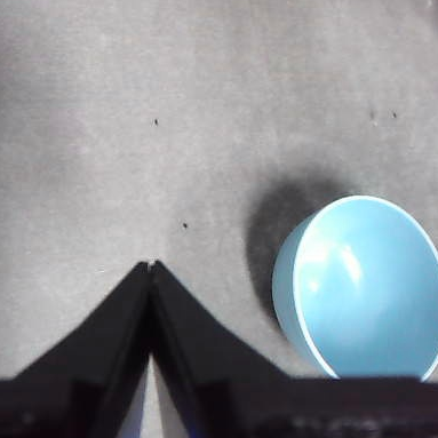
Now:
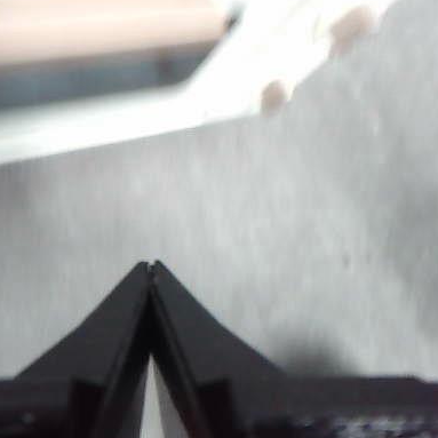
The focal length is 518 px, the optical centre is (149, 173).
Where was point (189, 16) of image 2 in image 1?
out of view
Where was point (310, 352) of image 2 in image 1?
[320, 180]
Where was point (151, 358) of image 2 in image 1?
on the gripper
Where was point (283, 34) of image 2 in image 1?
out of view
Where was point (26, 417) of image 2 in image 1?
on the gripper
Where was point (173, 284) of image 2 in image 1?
on the gripper
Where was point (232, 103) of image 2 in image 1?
out of view
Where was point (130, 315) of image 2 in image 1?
on the gripper
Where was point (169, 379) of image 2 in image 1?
on the gripper
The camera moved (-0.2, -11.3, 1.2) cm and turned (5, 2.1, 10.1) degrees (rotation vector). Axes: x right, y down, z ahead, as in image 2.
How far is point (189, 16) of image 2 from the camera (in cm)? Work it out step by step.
Match in image 1: out of view, so can't triangulate
Depth ≈ 19.6 cm
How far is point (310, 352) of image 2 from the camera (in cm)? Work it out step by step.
Match in image 1: (320, 180)
Lens distortion: small
Without the rotation = (320, 180) rotated by (-5, -2.1, -10.1) degrees = (302, 197)
Shift in y = 197 − 352 = -155 px
Pixels from centre = 197 − 173 = 24 px
Depth = (focal length × move down − pixels from centre × move ahead) ÷ shift = (518 × (-11.3) − 24 × 1.2) ÷ (-155) = (-5853.4 − 28.8) ÷ (-155) = -5882.2 ÷ (-155) = 37.9 cm
